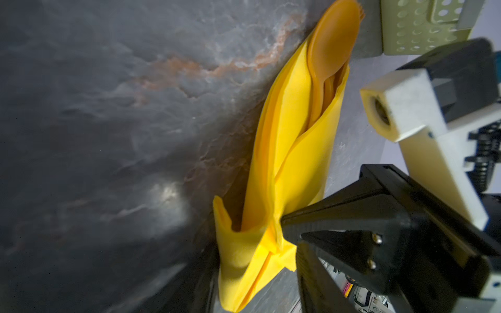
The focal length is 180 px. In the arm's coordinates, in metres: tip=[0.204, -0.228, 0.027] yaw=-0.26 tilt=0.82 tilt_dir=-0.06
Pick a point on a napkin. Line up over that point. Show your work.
Napkin: at (298, 162)
Spot straight below the gripper: (252, 255)
Gap right in the image ≈ 0.060 m
Gap up in the image ≈ 0.030 m
Image right, in the arm's axes = (cos(yaw), sin(yaw)) = (cos(-0.26), sin(-0.26)) = (0.966, -0.257)
Image up, in the arm's axes = (-sin(yaw), cos(yaw)) = (0.257, 0.966)
Move = gap right * image right + gap up * image up = 0.060 * (0.966, -0.257) + 0.030 * (0.257, 0.966) = (0.066, 0.014) m
New position = tip + move = (0.204, -0.228) + (0.066, 0.014) = (0.270, -0.214) m
Distance to move = sqrt(0.066^2 + 0.014^2) = 0.067 m
Lined up already (within 0.02 m)? 0.067 >= 0.02, so no
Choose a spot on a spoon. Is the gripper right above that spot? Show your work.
Spoon: at (333, 40)
Spot straight below the gripper: (252, 255)
Gap right in the image ≈ 0.082 m
Gap up in the image ≈ 0.109 m
Image right, in the arm's axes = (cos(yaw), sin(yaw)) = (cos(-0.26), sin(-0.26)) = (0.966, -0.257)
Image up, in the arm's axes = (-sin(yaw), cos(yaw)) = (0.257, 0.966)
Move = gap right * image right + gap up * image up = 0.082 * (0.966, -0.257) + 0.109 * (0.257, 0.966) = (0.107, 0.084) m
New position = tip + move = (0.204, -0.228) + (0.107, 0.084) = (0.311, -0.144) m
Distance to move = sqrt(0.107^2 + 0.084^2) = 0.136 m
Lined up (within 0.02 m)? 0.136 >= 0.02, so no
